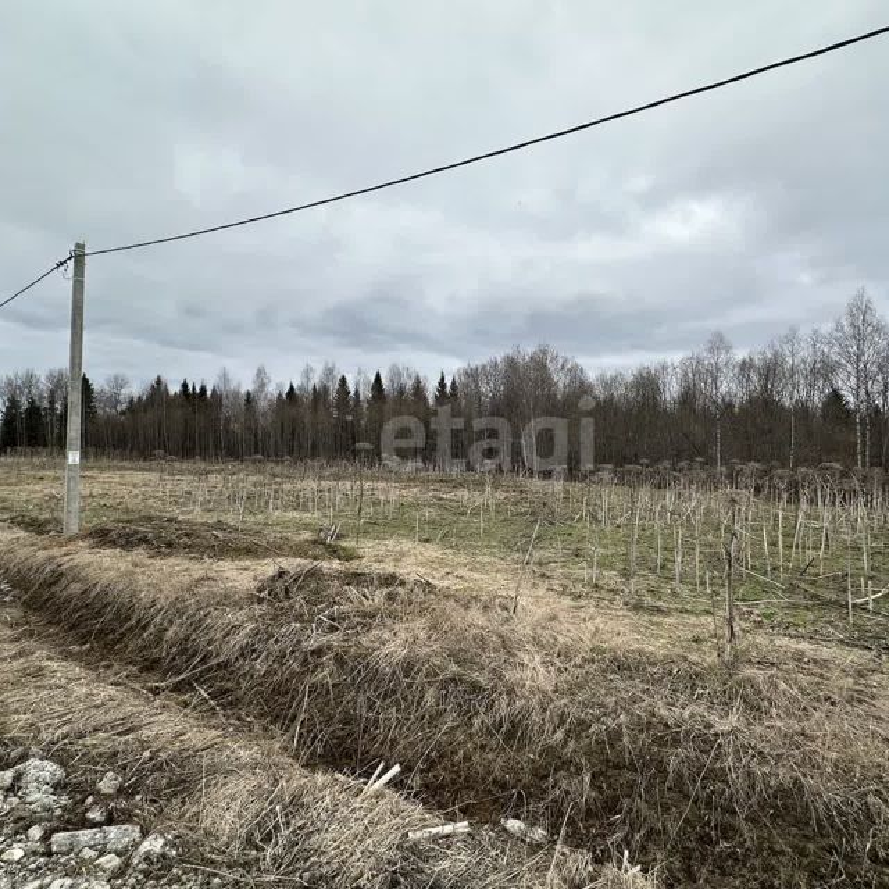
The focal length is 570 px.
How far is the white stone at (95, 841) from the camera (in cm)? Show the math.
Endpoints: (48, 843), (141, 837)
Real span: about 34.6 cm
Span in pixels = sqrt((141 - 48)^2 + (843 - 837)^2) = 93 px
Distance from the camera = focal length * real span / span in pixels = 570 * 34.6 / 93 = 212.1 cm
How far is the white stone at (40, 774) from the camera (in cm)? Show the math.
Endpoints: (15, 776), (66, 776)
Real span: about 22.2 cm
Span in pixels = 66 - 15 = 51 px
Distance from the camera = focal length * real span / span in pixels = 570 * 22.2 / 51 = 248.1 cm
